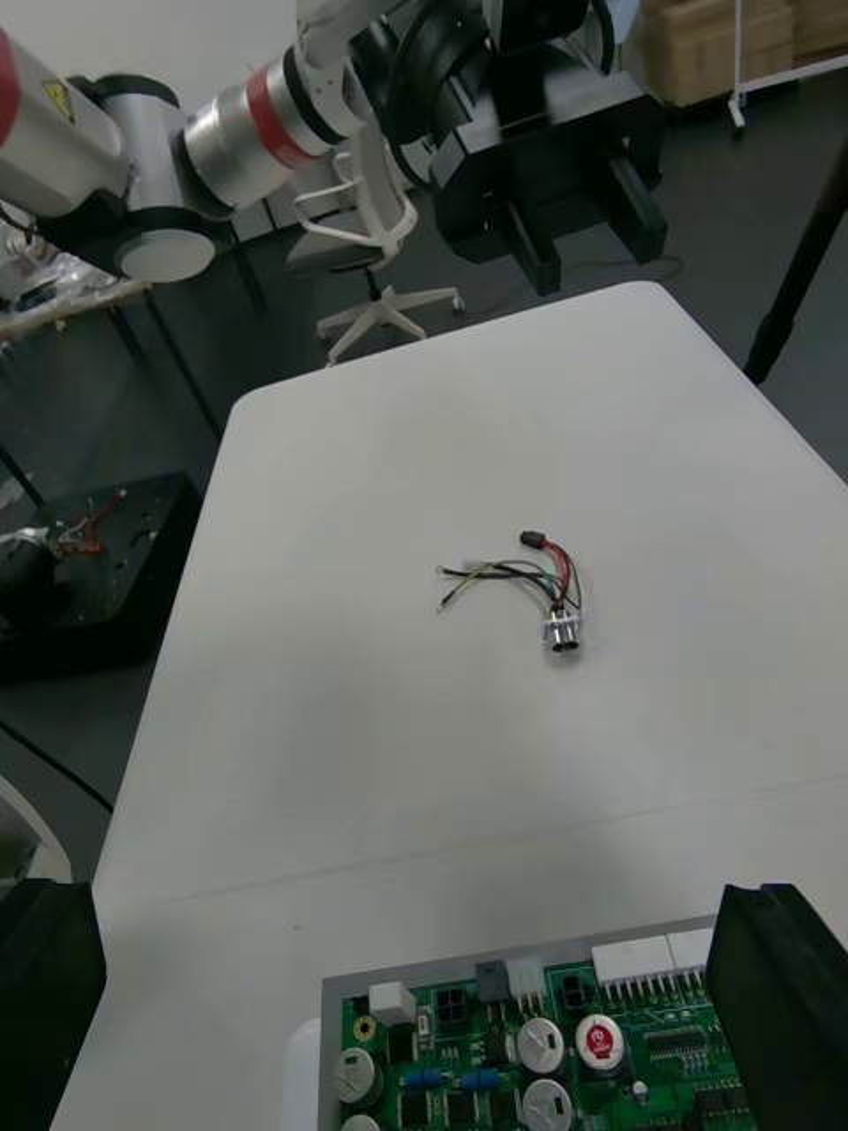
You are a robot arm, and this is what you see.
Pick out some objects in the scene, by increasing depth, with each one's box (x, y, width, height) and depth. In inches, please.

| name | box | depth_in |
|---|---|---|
| green circuit board | [339, 961, 417, 170] | 10.1 |
| wire harness with connector | [436, 530, 147, 122] | 25.9 |
| black tripod | [744, 138, 104, 247] | 45.5 |
| black platform | [0, 474, 200, 208] | 71.5 |
| white office chair | [286, 115, 179, 251] | 99.9 |
| cardboard box | [645, 0, 148, 108] | 147.3 |

